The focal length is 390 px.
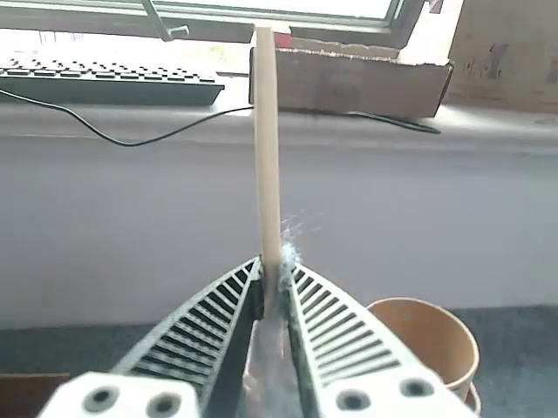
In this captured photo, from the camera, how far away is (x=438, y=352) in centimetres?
27.1

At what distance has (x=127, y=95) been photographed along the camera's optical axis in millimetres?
333

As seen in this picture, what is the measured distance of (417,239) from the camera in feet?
1.639

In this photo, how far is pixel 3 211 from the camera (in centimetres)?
40.2

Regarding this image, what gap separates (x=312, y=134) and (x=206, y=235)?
0.173m

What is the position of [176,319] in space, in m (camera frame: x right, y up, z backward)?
(-0.026, -0.028, -0.101)

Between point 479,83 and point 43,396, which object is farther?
point 479,83

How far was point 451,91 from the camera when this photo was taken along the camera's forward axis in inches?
17.67

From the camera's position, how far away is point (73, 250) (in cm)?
43.5

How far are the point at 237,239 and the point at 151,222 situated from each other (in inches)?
3.85

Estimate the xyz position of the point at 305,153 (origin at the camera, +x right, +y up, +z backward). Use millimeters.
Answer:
(29, 59, -424)

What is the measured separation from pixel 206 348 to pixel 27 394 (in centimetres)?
35.8

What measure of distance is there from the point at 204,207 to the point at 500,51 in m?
0.369

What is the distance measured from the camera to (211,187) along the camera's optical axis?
0.426 meters

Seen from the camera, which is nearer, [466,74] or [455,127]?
[455,127]

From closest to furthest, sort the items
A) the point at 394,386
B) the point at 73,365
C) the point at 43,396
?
the point at 394,386 < the point at 43,396 < the point at 73,365

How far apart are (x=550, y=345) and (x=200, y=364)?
0.585 m

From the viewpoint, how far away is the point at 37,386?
349 mm

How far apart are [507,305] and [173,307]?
47.6 centimetres

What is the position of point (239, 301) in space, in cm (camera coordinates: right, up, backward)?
(-1.1, -2.6, -11.2)

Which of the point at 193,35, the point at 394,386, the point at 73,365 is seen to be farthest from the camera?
the point at 193,35

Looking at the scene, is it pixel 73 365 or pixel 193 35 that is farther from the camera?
pixel 193 35

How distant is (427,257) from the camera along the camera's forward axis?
1.690ft
